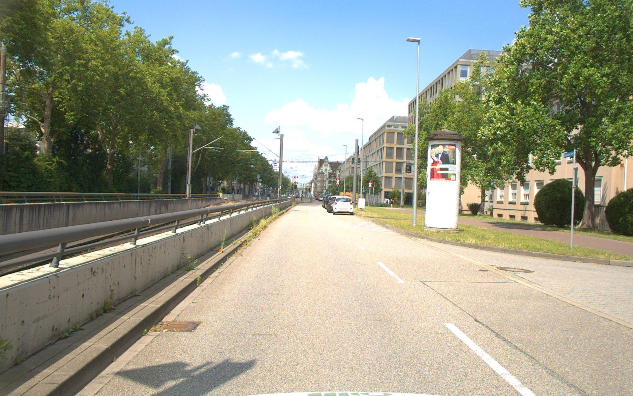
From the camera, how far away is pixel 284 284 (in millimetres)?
9626

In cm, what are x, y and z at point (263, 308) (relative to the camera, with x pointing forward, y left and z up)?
(752, 82, -153)

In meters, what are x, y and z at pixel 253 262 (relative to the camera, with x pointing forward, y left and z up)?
(12.75, 1.64, -1.53)

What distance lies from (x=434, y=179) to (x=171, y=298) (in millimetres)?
16781

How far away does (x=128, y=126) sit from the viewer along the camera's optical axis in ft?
192

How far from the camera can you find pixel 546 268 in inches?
530

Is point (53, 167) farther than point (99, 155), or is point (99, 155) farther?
point (99, 155)

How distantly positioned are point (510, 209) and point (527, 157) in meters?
32.0

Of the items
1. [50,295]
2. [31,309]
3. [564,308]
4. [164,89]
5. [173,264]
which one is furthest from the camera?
[164,89]

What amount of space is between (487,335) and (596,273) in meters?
8.65

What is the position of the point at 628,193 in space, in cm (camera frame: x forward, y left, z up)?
(3268, -1885, 7)

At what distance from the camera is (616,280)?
1174 cm

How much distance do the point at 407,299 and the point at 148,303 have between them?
3.92m

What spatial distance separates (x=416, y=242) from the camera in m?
19.5

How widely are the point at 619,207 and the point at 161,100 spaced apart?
135 ft

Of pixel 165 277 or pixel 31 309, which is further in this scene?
pixel 165 277

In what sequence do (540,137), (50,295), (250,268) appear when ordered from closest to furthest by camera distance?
(50,295)
(250,268)
(540,137)

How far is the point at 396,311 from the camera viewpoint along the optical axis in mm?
7546

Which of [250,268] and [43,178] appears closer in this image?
[250,268]

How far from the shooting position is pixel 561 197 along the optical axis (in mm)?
39550

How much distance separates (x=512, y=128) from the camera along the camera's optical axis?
30341mm

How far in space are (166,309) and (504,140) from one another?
28.6 meters

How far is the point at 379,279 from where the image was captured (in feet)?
34.1
